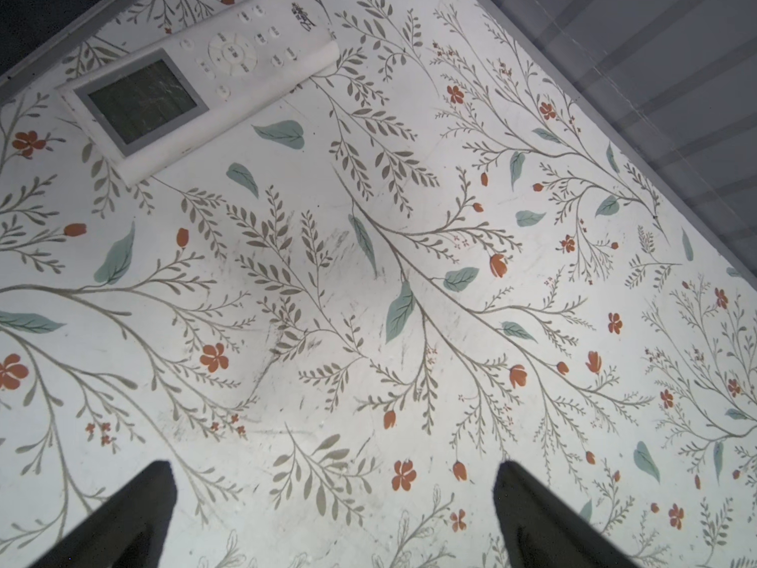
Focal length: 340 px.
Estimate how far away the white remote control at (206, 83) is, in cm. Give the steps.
Real span ~ 15.2 cm
Edges: (90, 137), (328, 28)
Apparent span = sqrt((328 - 90)**2 + (137 - 28)**2) = 262 px
Depth = focal length * real span / apparent span = 340 * 15.2 / 262 = 19.7 cm
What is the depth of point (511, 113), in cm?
27.6
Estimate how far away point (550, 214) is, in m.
0.271
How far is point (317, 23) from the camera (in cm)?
21.5
